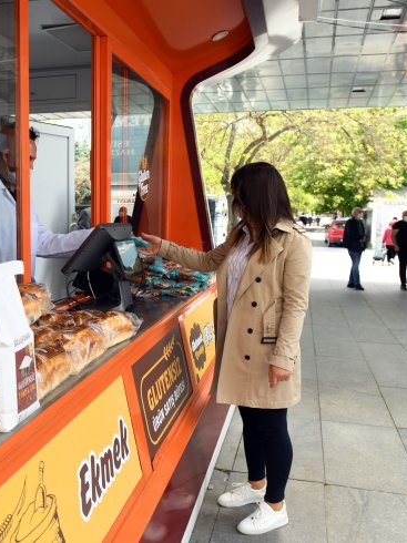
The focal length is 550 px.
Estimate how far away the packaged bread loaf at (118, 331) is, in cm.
226.6
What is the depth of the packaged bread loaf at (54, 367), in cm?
164.8
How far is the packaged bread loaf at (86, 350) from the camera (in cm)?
192.8
